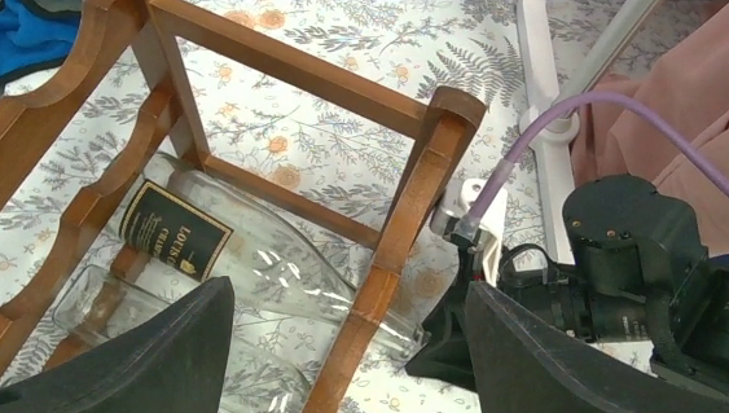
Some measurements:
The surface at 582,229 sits 13.4 inches from the camera.
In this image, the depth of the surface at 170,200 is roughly 17.3 inches.
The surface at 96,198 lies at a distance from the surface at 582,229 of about 12.5 inches.
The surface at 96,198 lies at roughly 14.8 inches from the camera.
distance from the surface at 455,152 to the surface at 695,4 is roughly 24.2 inches
